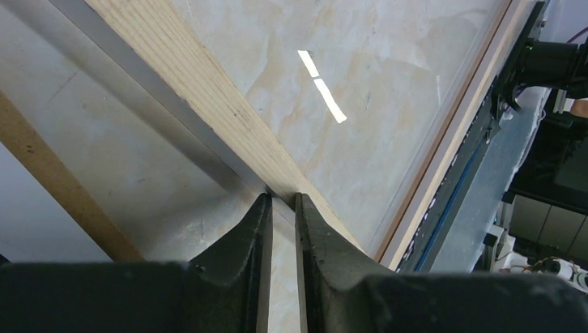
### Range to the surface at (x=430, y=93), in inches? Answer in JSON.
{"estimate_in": 11.8}

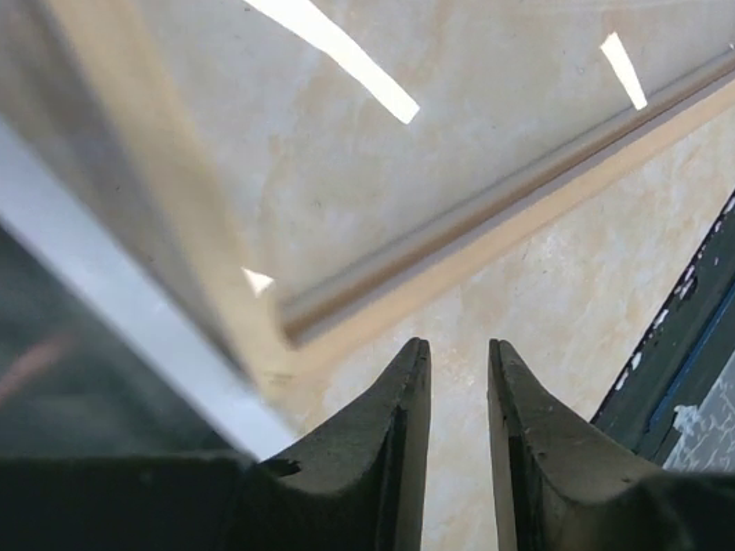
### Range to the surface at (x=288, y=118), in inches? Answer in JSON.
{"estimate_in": 8.0}

